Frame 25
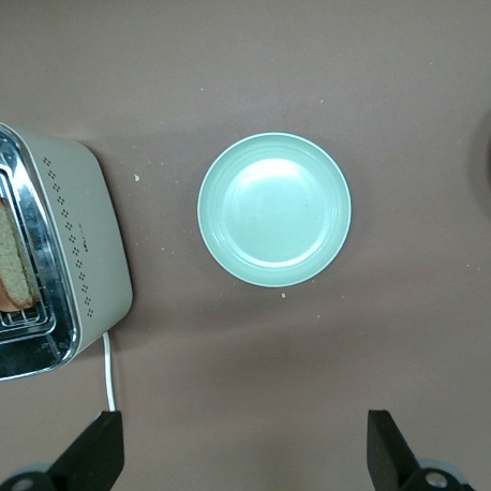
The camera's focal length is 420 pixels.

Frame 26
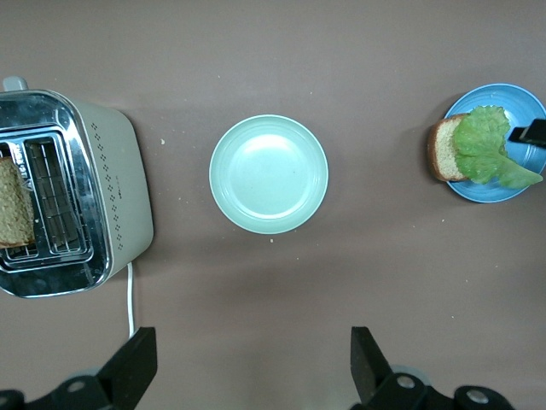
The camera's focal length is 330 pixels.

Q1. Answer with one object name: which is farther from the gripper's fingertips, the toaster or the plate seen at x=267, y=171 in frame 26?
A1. the plate

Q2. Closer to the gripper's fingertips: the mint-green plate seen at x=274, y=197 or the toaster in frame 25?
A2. the toaster

